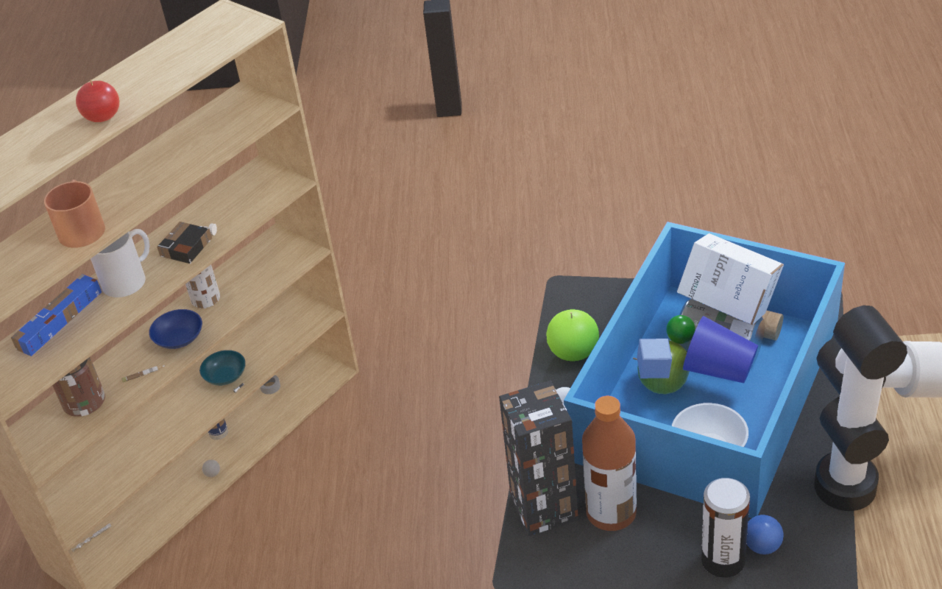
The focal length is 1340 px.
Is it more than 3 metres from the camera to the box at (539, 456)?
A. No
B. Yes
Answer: A
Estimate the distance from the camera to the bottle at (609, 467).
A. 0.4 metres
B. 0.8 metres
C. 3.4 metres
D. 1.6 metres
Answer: D
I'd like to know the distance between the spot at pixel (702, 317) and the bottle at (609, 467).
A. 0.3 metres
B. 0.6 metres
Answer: A
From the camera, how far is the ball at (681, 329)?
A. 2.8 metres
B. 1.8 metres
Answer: B
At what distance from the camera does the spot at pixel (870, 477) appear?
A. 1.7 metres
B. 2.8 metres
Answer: A
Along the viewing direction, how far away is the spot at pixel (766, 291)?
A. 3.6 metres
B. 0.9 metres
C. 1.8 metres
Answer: C
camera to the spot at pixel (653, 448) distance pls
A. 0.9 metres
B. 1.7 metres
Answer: B
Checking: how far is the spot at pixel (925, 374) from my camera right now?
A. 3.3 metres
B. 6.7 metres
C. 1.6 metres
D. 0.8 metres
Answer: C
